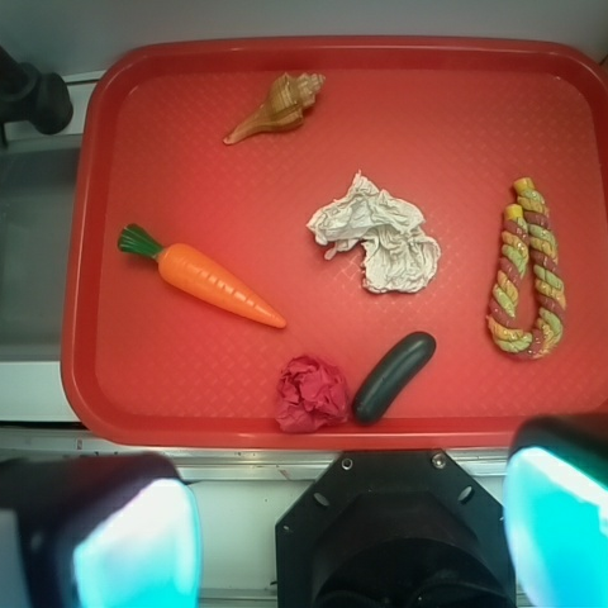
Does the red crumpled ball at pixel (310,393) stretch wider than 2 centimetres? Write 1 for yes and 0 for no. 1
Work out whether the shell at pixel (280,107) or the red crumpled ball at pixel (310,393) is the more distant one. the shell
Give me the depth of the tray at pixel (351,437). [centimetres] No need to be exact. 26 centimetres
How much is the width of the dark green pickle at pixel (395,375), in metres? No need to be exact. 0.02 metres
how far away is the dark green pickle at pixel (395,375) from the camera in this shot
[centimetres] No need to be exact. 27 centimetres
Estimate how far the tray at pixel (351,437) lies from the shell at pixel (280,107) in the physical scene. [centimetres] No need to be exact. 23 centimetres
